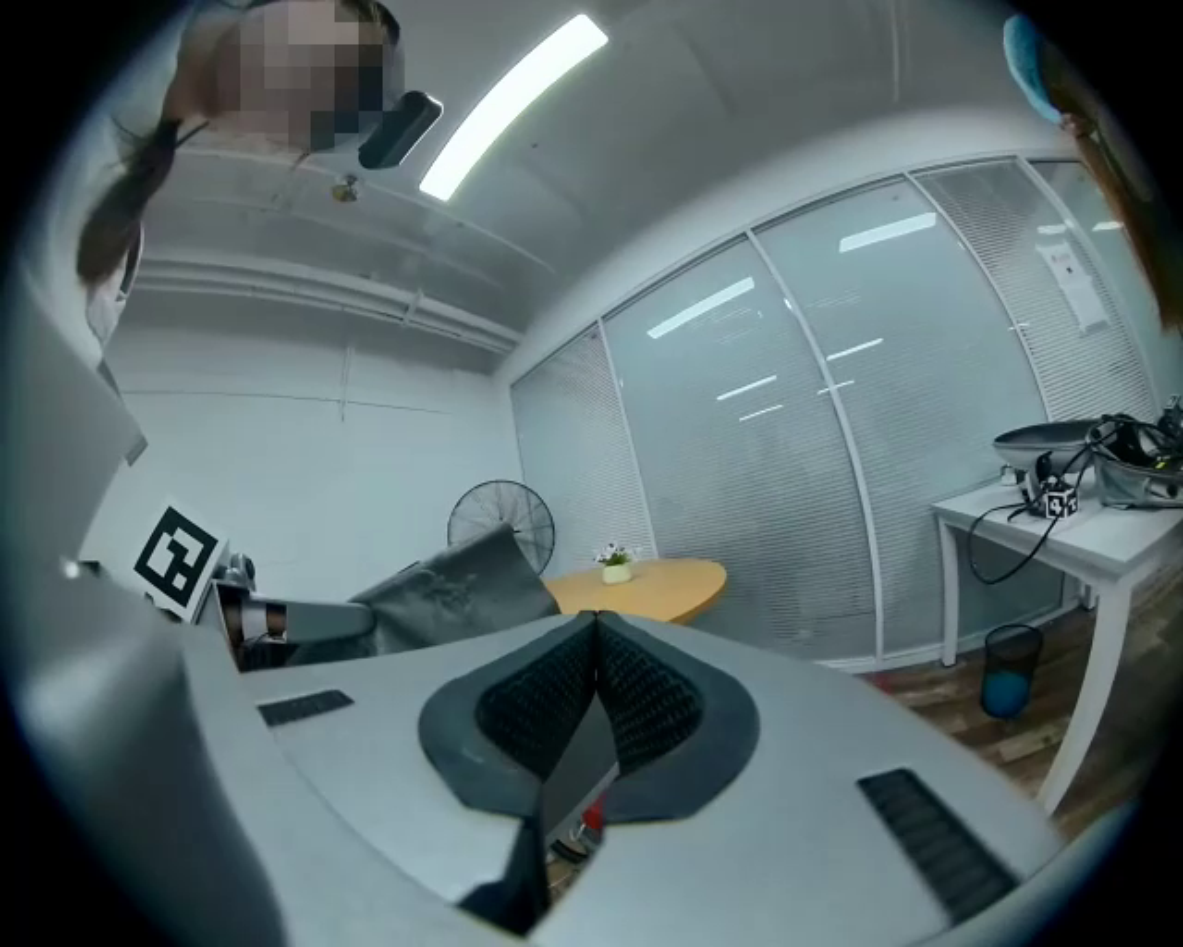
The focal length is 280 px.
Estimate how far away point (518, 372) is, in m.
2.377
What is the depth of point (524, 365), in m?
2.346
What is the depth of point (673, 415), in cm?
150.9
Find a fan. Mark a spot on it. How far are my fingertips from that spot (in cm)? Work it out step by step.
Where the fingertips would meet: pixel (579, 605), depth ≈ 10.7 cm
Fan: pixel (490, 504), depth ≈ 194.7 cm
Ahead = object depth − fingertip depth = 194.7 − 10.7 = 184.0 cm
Right of the fingertips ≈ -76.6 cm
Down from the fingertips ≈ 16.0 cm
Distance = √(ahead² + right² + down²) = √(184.0² + (-76.6)² + 16.0²) = 199.9 cm
